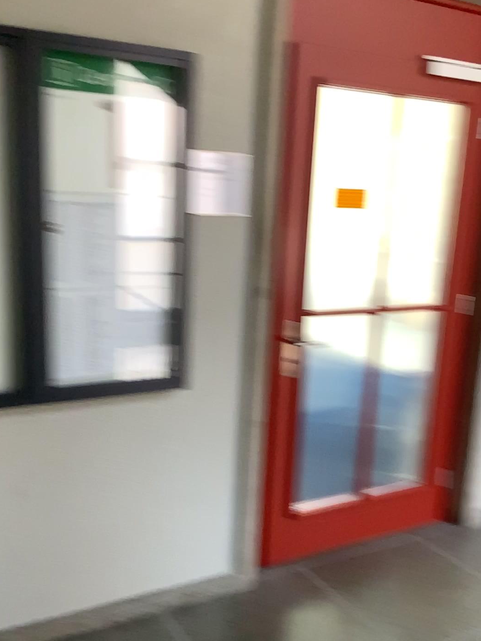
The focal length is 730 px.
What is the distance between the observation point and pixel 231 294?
279 cm

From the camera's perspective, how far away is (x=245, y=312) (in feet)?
9.28

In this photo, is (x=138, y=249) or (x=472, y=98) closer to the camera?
(x=138, y=249)

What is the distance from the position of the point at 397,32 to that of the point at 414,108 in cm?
37

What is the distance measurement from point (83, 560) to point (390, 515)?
1518 millimetres

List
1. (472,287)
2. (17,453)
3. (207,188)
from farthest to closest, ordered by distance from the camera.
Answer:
1. (472,287)
2. (207,188)
3. (17,453)

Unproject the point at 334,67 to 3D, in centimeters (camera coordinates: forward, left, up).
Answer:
(277, -35, 94)

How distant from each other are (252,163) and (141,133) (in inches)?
18.3

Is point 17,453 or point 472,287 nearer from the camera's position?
point 17,453

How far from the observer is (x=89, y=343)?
2.46m

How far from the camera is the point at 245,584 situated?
9.63 ft

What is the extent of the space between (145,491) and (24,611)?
583 millimetres

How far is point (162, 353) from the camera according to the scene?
104 inches

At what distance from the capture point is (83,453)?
253 cm

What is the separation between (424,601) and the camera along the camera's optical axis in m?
2.88

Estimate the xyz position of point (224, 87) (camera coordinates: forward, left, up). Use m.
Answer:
(2.60, 0.06, 0.81)

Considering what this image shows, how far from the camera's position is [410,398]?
3.58 metres

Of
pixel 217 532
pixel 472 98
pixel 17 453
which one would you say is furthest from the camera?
pixel 472 98

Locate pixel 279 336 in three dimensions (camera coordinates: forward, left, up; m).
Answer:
(2.83, -0.15, -0.06)

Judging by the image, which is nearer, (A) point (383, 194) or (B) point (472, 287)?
(A) point (383, 194)

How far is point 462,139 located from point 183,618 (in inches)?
93.0

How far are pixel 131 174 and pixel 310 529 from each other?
5.58ft

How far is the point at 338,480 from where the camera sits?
134 inches
